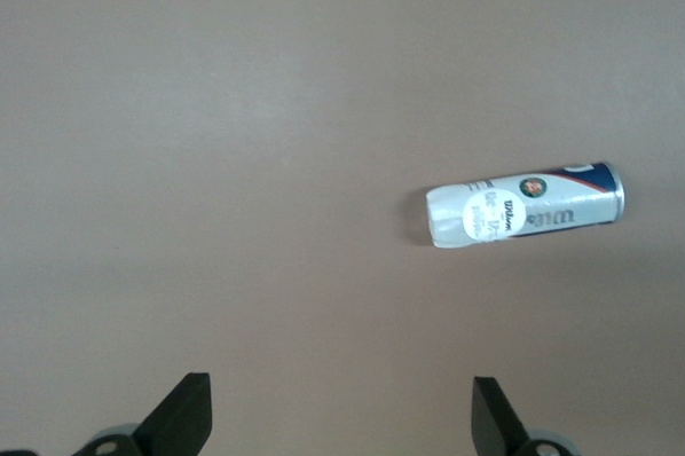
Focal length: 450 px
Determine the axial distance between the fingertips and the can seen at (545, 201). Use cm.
34 cm.
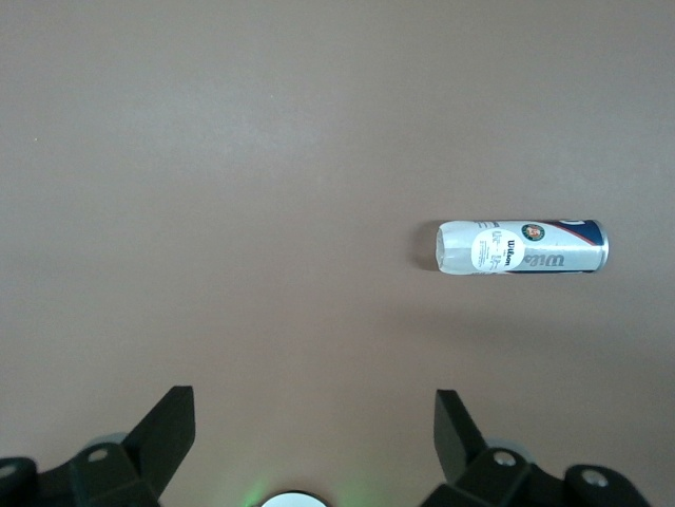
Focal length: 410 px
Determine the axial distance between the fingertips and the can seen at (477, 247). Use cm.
38 cm.
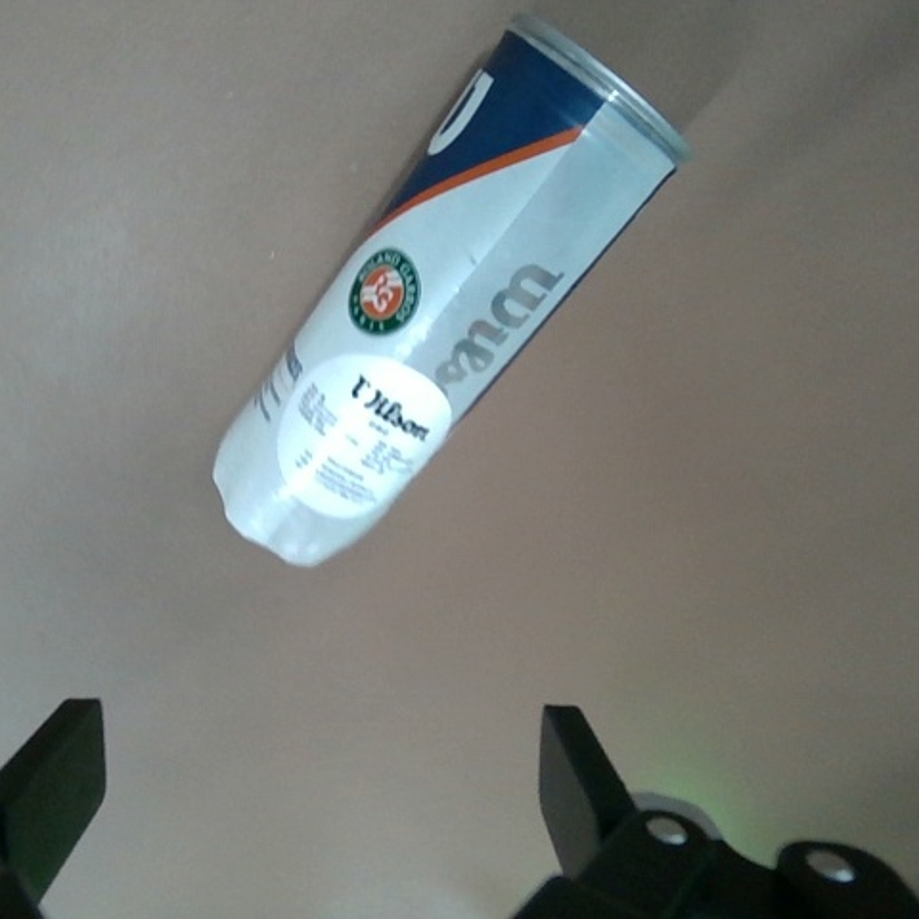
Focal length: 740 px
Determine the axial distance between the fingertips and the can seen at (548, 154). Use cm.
8 cm.
